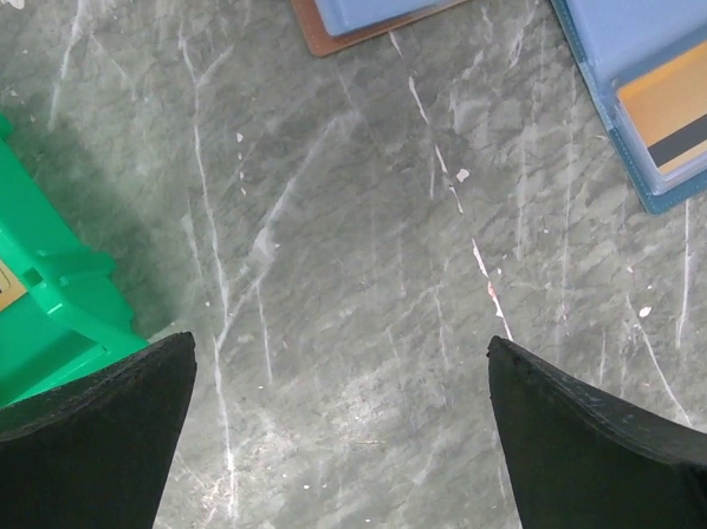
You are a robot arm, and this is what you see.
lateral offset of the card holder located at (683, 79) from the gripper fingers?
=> Right 18.6cm.
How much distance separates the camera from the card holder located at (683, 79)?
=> 28.4cm.
